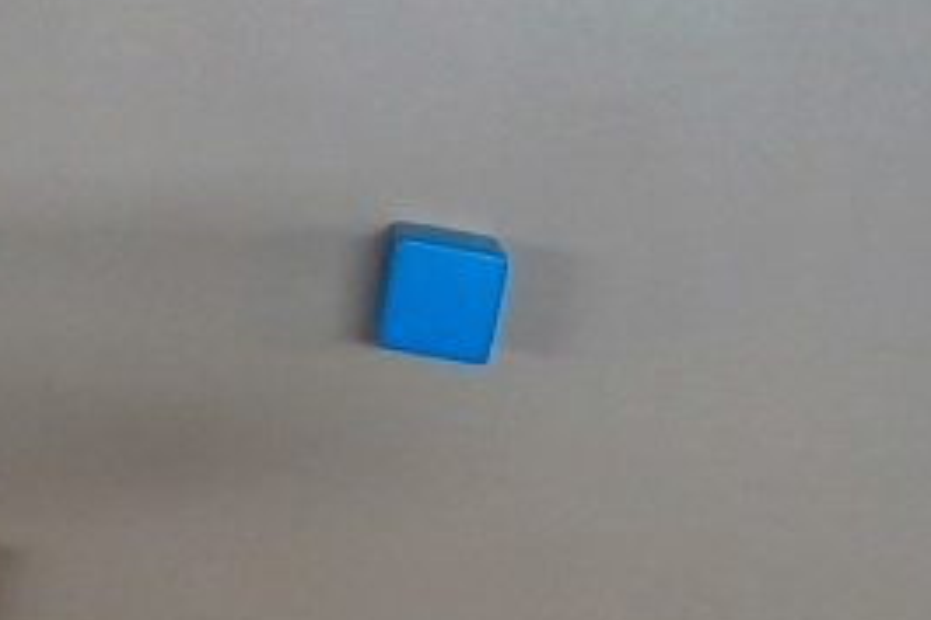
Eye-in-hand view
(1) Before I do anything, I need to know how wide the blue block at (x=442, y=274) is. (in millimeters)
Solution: 51 mm
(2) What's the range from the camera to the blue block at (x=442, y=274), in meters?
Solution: 0.585 m
